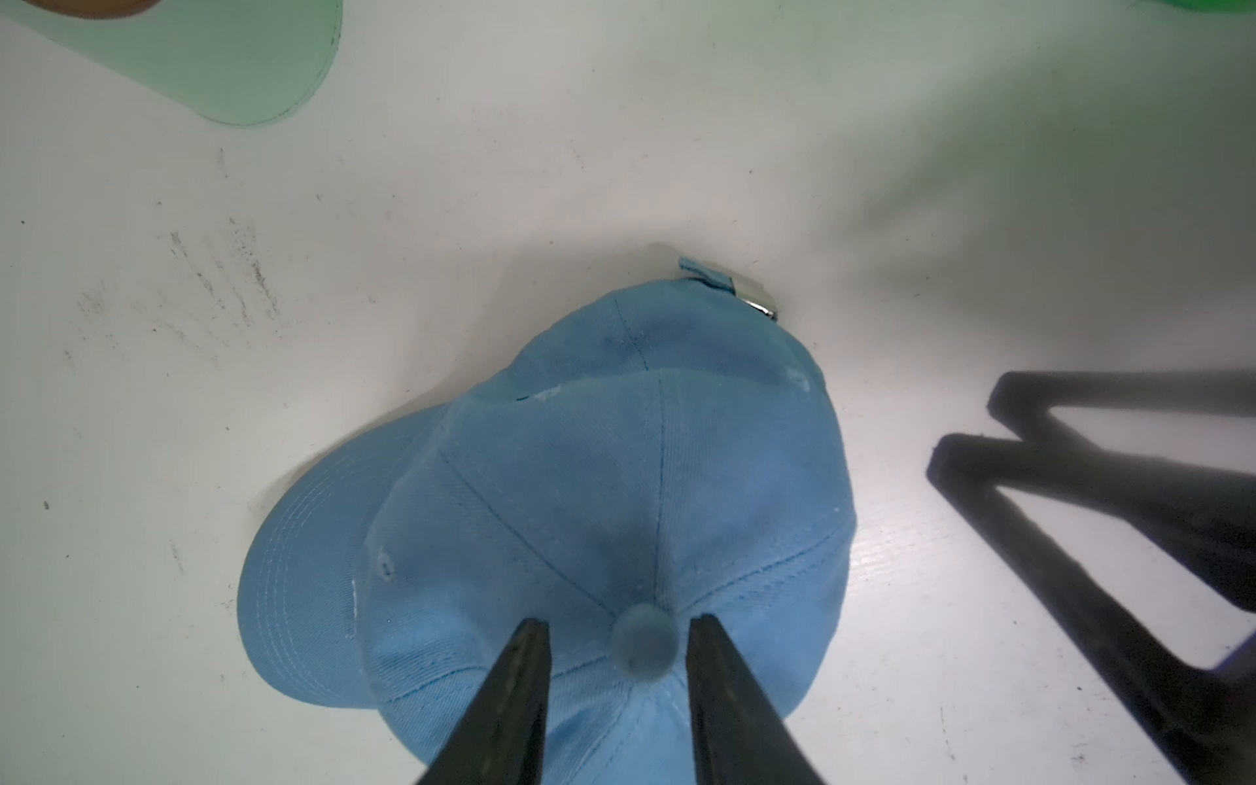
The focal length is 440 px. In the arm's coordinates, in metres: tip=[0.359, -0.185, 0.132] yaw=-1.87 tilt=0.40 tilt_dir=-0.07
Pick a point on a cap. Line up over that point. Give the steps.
Cap: at (674, 420)
Going straight down, the gripper lands at: (624, 611)
Error right in the image ≈ 0.012 m
Error up in the image ≈ 0.040 m
Image right, in the arm's axes = (cos(yaw), sin(yaw)) = (cos(-1.87), sin(-1.87)) = (-0.295, -0.956)
Image up, in the arm's axes = (-sin(yaw), cos(yaw)) = (0.956, -0.295)
Move = error right × image right + error up × image up = 0.012 × (-0.295, -0.956) + 0.040 × (0.956, -0.295) = (0.035, -0.023) m
Target = tip + move = (0.359, -0.185) + (0.035, -0.023) = (0.394, -0.208) m
Length of the move = √(0.035² + (-0.023)²) = 0.042 m
Lined up before the move (within 0.02 m)? 0.042 ≥ 0.02, so no
